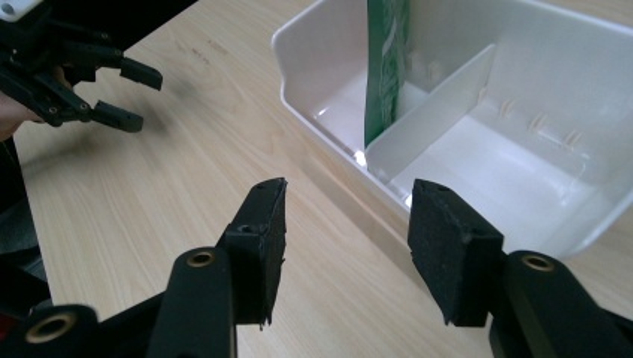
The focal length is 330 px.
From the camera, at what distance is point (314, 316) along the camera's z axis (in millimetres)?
228

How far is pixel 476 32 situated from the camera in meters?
0.239

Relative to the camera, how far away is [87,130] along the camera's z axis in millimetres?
418

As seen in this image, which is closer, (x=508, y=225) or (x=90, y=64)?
(x=508, y=225)

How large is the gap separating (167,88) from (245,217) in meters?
0.400

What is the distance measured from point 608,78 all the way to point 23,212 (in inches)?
65.40

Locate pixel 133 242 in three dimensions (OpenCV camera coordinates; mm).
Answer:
(-172, 60, 305)

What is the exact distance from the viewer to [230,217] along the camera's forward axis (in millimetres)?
290

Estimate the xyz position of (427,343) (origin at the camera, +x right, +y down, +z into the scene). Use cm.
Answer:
(7.0, 10.3, 20.2)

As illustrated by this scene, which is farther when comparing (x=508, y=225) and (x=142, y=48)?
(x=142, y=48)

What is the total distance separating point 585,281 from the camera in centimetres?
19.7

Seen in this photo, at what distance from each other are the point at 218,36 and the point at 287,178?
270 millimetres

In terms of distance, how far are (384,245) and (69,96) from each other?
0.305m

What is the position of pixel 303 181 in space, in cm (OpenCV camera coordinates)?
(-1.1, 0.2, 28.8)

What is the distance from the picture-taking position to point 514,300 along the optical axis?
60mm

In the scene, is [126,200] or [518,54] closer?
[518,54]

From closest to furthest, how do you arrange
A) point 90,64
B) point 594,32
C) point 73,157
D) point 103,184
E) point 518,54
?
point 594,32, point 518,54, point 90,64, point 103,184, point 73,157

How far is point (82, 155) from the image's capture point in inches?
15.49

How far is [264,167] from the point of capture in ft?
1.009

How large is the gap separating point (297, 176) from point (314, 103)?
0.246 ft

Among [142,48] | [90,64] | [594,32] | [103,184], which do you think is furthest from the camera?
[142,48]

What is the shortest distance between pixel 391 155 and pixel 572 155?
129 mm

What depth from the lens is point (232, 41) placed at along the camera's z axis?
0.432 m
